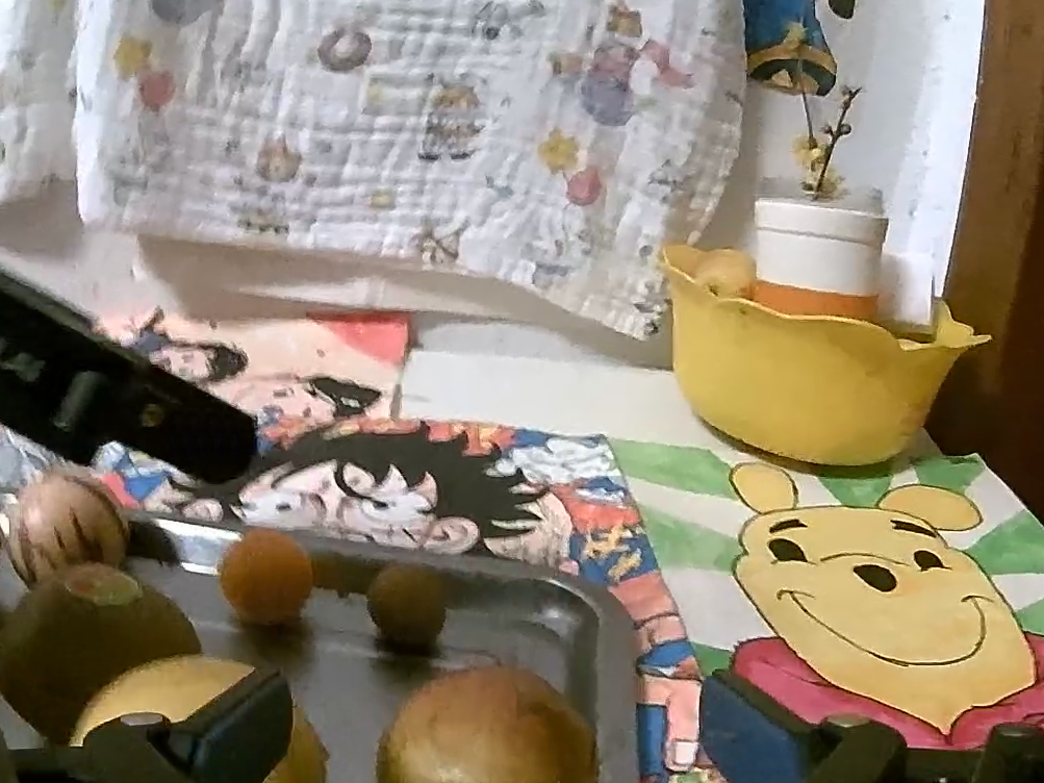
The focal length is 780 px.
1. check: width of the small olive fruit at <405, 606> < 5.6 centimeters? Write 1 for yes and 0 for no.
1
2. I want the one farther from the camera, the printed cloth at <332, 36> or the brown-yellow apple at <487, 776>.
printed cloth
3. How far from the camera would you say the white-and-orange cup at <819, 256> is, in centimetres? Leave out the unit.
40.3
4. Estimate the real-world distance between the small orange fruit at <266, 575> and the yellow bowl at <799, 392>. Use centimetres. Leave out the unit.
29.6
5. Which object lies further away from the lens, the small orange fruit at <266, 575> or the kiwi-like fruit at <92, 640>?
small orange fruit
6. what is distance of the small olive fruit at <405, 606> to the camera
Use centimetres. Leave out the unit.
26.3
